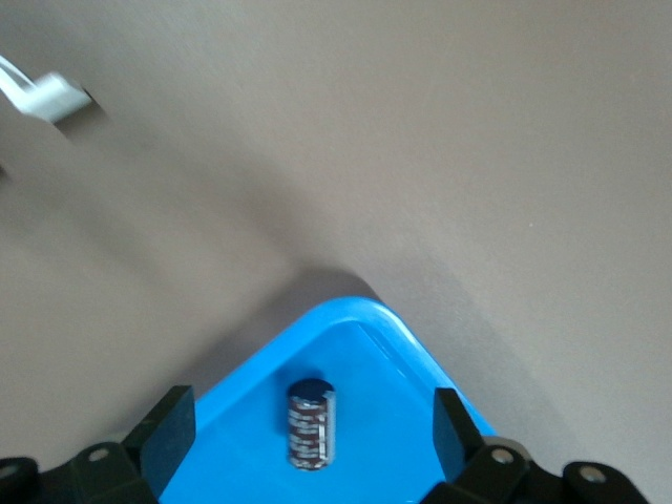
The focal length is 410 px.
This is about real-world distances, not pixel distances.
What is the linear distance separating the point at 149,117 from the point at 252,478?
0.764 feet

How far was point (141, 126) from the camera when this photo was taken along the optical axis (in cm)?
21.7

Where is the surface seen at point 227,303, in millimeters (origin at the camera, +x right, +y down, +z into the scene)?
(-67, 28, 244)

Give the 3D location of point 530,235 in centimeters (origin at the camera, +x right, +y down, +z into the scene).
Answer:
(12.1, -1.3, 25.7)

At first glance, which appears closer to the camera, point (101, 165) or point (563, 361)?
point (101, 165)

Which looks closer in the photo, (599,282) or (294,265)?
(294,265)

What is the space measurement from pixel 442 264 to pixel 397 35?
134 millimetres

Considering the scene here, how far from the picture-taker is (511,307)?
0.267 meters

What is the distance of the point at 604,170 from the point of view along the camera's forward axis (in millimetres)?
253

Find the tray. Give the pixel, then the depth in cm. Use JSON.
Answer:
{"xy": [405, 390], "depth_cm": 26.9}

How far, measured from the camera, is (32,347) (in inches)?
9.29

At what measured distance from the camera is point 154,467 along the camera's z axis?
11.9 centimetres

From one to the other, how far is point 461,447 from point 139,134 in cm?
21.3

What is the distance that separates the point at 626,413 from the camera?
29.7cm

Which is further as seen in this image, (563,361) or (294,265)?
(563,361)

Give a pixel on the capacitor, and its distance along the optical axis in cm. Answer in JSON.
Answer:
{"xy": [312, 424], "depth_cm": 23.4}

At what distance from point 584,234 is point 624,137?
0.209ft

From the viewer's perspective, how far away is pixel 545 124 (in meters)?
0.242

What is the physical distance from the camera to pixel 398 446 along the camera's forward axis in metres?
0.278
